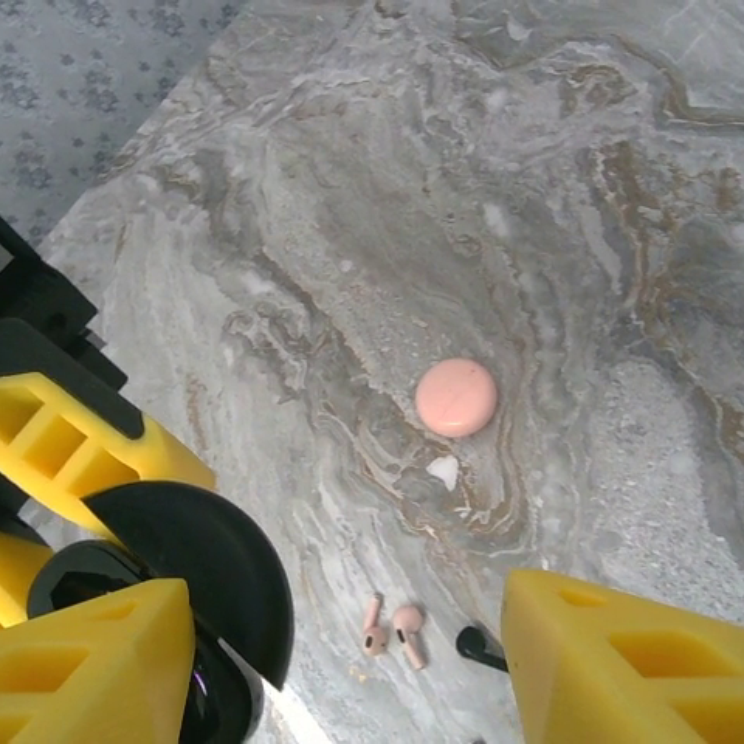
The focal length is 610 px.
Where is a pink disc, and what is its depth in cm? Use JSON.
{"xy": [456, 391], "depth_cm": 36.2}
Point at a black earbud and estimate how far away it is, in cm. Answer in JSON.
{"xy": [470, 644], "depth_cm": 31.6}
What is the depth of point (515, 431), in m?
0.359
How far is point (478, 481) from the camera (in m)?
0.357
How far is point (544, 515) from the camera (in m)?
0.334
